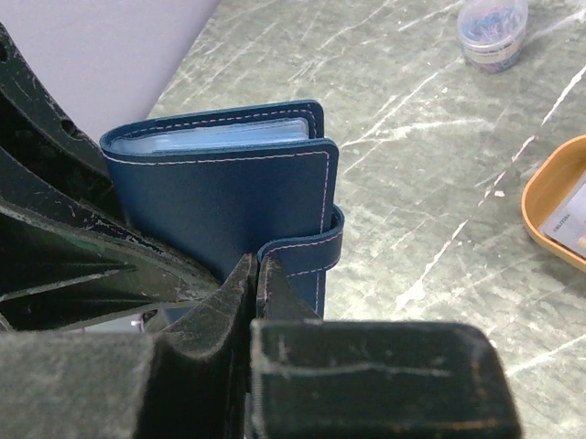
Need the farther of pixel <143, 285> and pixel <104, 83> from the camera. Answer in a sentence.
Answer: In terms of distance to the camera, between pixel <143, 285> and pixel <104, 83> the larger belongs to pixel <104, 83>.
Not the pixel distance, the real one: how far is pixel <10, 172> from pixel <104, 83>? Answer in a sentence.
Answer: The actual distance between pixel <10, 172> and pixel <104, 83> is close to 56.1cm.
If I drew a straight line from pixel <111, 142> to pixel <92, 204>, how long would it be? Tell me briefly.
Answer: Pixel <111, 142> and pixel <92, 204> sit about 2.7cm from each other.
How far away does pixel <211, 238> sit from the point where this was shot? Tell me briefly.
Answer: The distance between the lens and pixel <211, 238> is 14.2cm.
Please report the distance between the lens and pixel <355, 18>. Tell me briefly.
Answer: Pixel <355, 18> has a depth from the camera of 50.7cm.
Could you check if pixel <92, 204> is closer to the camera than 20cm? Write 1 for yes and 0 for no.
Answer: 1
